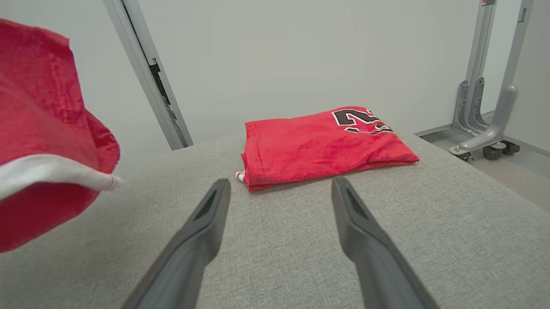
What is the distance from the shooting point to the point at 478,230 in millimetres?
210

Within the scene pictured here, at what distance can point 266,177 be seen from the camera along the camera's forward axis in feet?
0.910

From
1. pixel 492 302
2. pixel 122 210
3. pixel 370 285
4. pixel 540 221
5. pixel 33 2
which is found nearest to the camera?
pixel 370 285

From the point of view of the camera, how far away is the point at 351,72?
783mm

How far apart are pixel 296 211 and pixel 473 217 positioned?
0.164 m

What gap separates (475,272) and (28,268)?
40.8cm

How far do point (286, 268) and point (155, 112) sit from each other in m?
0.642

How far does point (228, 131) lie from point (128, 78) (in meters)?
0.294

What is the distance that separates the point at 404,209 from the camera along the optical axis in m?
0.243

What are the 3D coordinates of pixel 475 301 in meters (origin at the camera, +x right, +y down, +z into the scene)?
(0.138, 0.101, 0.162)

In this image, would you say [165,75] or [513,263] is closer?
[513,263]

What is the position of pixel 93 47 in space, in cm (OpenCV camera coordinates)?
(-43.4, -25.8, 60.3)

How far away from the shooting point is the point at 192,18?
62.9 cm

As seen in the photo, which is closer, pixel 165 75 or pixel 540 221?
pixel 540 221

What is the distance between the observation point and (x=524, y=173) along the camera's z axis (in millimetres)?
750

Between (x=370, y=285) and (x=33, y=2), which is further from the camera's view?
(x=33, y=2)

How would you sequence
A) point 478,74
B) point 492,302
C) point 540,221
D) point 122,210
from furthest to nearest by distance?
point 478,74 → point 122,210 → point 540,221 → point 492,302

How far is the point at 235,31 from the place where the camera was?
66.3 cm

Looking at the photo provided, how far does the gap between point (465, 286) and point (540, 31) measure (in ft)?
2.658

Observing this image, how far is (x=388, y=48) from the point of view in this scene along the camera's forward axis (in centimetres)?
77.0

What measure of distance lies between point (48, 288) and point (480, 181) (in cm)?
43.9

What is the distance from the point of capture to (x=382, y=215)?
0.792ft

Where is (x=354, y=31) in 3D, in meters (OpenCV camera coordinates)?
(0.229, -0.355, 0.728)
